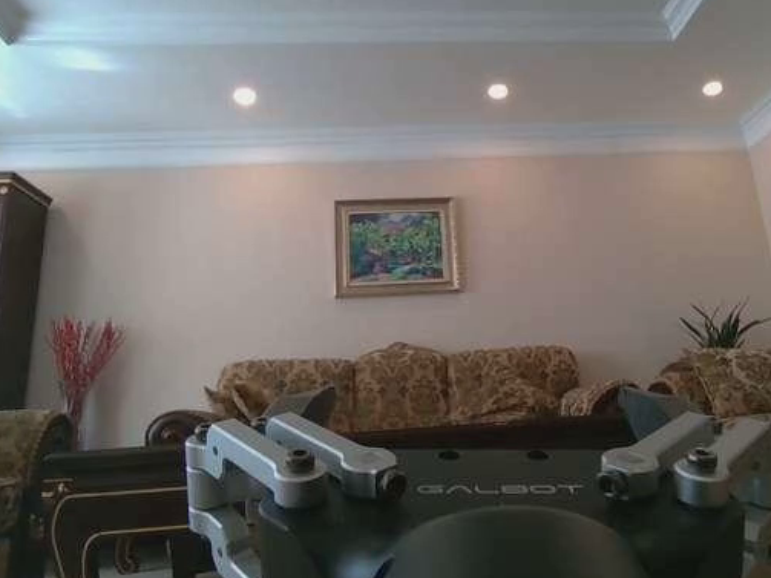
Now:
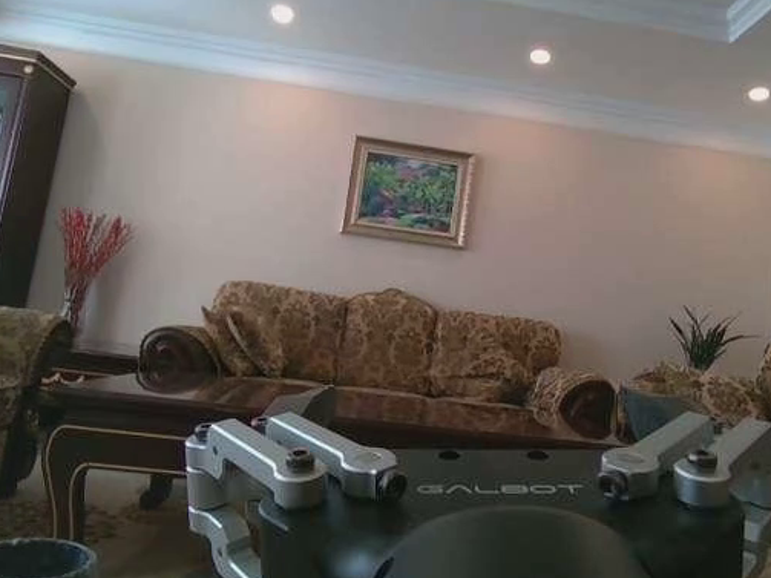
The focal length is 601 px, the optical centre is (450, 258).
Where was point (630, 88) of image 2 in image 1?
[589, 107]
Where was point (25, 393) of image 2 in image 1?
[26, 495]
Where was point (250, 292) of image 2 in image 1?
[252, 369]
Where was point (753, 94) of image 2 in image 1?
[707, 90]
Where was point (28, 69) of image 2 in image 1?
[3, 190]
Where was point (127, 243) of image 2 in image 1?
[121, 345]
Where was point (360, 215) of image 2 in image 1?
[352, 277]
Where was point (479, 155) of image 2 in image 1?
[457, 198]
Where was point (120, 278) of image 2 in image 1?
[117, 383]
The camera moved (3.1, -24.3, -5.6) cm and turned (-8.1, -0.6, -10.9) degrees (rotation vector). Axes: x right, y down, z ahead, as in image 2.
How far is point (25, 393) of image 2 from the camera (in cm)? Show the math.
In image 1: (26, 495)
Lens distortion: small
Corrected for the turn = (26, 495) rotated by (8.1, 0.6, 10.9) degrees = (22, 322)
Disparity in y = 322 − 393 = -71 px
Pixels from centre = 322 − 258 = 64 px
Depth = (focal length × move down − pixels from centre × move ahead) ÷ disparity = (601 × (-24.3) − 64 × (-5.6)) ÷ (-71) = (-14604.3 − (-358.4)) ÷ (-71) = -14245.9 ÷ (-71) = 200.6 cm
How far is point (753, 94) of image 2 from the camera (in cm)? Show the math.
In image 1: (707, 90)
Lens distortion: small
Corrected for the turn = (707, 90) rotated by (8.1, 0.6, 10.9) degrees = (763, 50)
Disparity in y = 50 − 94 = -44 px
Pixels from centre = 50 − 258 = -208 px
Depth = (focal length × move down − pixels from centre × move ahead) ÷ disparity = (601 × (-24.3) − (-208) × (-5.6)) ÷ (-44) = (-14604.3 − 1164.8) ÷ (-44) = -15769.1 ÷ (-44) = 358.4 cm
